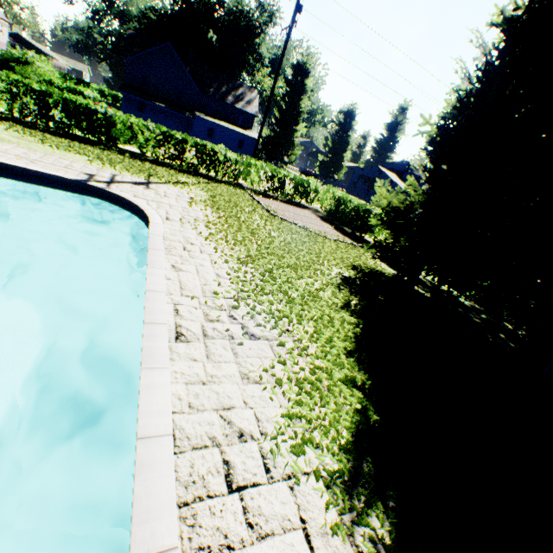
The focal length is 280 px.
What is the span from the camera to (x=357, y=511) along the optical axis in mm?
2596

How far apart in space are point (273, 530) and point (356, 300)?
18.0ft

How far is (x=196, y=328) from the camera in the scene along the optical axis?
13.5 feet

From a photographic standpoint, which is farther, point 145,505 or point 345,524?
point 345,524

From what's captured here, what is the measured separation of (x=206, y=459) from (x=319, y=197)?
61.8 ft

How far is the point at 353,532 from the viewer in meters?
2.40

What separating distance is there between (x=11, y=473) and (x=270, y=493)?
423 cm

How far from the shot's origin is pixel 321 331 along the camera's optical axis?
16.9ft

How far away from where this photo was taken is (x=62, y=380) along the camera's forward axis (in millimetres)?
5617

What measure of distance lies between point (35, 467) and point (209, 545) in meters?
3.94

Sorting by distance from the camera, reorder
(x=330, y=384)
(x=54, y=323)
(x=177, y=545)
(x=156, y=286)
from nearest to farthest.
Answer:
1. (x=177, y=545)
2. (x=330, y=384)
3. (x=156, y=286)
4. (x=54, y=323)

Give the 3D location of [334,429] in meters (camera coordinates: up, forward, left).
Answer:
(-1.83, 3.32, -0.70)

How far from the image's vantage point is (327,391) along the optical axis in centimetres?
388

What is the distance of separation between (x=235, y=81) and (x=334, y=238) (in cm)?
4953

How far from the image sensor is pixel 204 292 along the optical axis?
5094 mm

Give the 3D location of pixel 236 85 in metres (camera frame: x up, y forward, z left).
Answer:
(33.51, 48.62, 7.07)

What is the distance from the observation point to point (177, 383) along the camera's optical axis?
318 centimetres

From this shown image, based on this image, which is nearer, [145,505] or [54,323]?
[145,505]

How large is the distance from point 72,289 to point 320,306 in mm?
7563

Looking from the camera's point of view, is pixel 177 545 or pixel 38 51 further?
pixel 38 51

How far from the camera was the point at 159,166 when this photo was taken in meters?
14.4

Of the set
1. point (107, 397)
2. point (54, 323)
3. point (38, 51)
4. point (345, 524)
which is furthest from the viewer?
point (38, 51)

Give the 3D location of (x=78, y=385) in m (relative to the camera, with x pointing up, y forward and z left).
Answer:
(-2.22, 5.62, 4.03)
